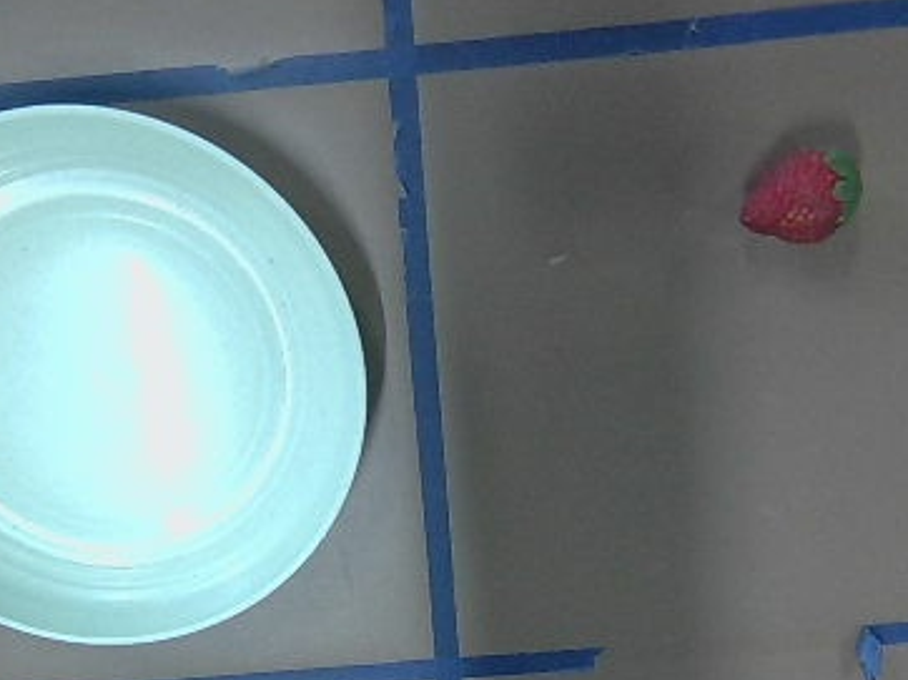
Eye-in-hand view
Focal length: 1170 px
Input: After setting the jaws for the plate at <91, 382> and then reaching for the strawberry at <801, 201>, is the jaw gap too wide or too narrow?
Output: too wide
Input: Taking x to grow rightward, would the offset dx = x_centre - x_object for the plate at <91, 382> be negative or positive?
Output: positive
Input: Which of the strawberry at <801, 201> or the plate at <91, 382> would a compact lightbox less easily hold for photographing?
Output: the plate
